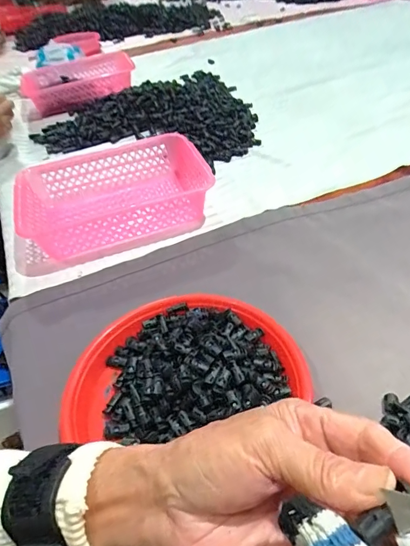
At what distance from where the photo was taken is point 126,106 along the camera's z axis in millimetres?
1013

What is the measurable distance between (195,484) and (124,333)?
341 mm

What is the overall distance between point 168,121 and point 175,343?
673mm

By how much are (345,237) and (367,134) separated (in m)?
0.368

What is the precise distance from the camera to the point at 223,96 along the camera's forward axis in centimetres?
103.3

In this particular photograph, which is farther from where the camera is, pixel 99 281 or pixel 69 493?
pixel 99 281

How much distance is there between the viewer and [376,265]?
57.1 cm

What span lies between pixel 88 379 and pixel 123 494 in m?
0.287

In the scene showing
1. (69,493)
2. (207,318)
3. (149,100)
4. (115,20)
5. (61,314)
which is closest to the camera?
(69,493)

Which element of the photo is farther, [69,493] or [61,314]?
[61,314]

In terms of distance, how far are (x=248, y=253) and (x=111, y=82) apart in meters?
0.819

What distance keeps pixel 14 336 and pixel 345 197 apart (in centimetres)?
56.4

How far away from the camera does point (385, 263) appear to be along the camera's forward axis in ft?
1.875

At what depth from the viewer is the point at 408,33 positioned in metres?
1.406

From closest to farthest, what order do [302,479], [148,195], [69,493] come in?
[302,479] < [69,493] < [148,195]

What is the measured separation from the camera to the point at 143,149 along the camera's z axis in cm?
76.4

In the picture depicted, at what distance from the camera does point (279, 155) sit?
824 mm

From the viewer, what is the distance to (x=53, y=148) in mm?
970

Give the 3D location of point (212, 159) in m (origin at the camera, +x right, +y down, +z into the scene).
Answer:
(0.016, -0.236, 0.845)

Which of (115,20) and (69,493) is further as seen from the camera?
(115,20)

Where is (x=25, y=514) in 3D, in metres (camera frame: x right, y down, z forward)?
(-0.092, 0.124, 0.212)

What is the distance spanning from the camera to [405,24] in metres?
1.460

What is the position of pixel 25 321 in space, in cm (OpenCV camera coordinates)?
(-24.9, 6.7, 57.0)
